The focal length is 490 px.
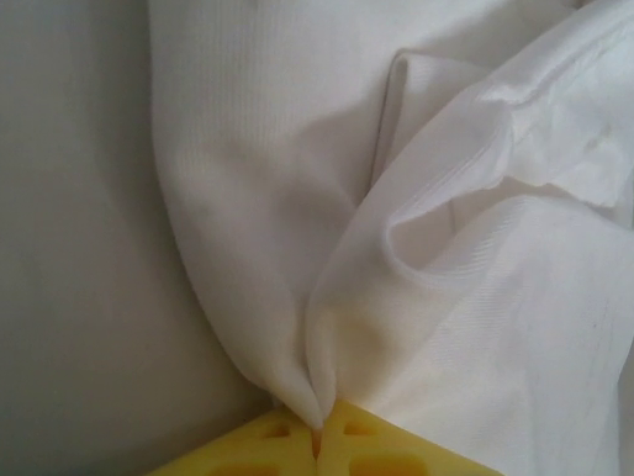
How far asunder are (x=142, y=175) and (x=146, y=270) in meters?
0.014

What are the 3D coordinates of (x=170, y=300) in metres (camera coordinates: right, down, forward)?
(-0.023, 0.010, 0.076)

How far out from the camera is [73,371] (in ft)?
0.216

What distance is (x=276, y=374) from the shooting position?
0.257 ft

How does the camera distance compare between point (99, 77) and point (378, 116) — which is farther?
point (378, 116)

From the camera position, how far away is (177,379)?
0.253 ft

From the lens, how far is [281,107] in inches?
3.08

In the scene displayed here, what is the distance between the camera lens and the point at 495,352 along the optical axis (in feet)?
0.395

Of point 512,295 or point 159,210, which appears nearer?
point 159,210

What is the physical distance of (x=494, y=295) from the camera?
0.117 meters

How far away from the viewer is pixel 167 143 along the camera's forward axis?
0.230 ft

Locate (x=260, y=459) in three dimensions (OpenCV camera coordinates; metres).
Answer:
(-0.008, 0.033, 0.071)

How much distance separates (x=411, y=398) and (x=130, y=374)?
0.058 metres

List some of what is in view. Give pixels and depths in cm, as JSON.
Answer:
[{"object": "t-shirt", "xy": [286, 178], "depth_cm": 8.1}]

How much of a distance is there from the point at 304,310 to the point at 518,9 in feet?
0.345

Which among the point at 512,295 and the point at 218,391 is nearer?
the point at 218,391

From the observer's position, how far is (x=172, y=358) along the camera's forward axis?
0.076 m

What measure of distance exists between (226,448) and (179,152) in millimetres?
45
